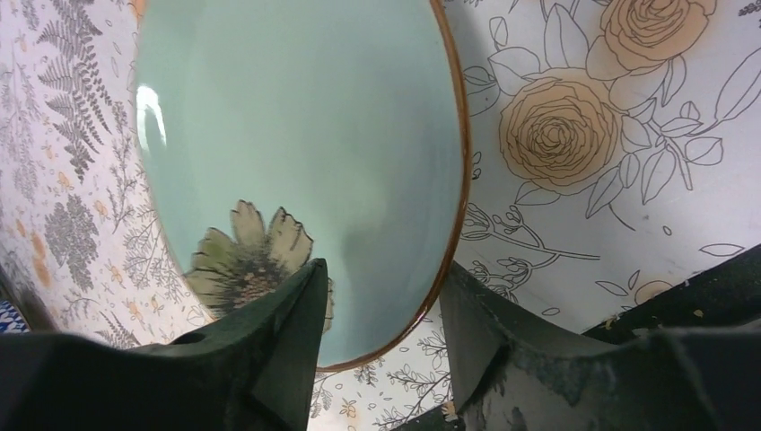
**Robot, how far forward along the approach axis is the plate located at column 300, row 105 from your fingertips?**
2.8 inches or so.

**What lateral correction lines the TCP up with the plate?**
Roughly 1.5 inches left.

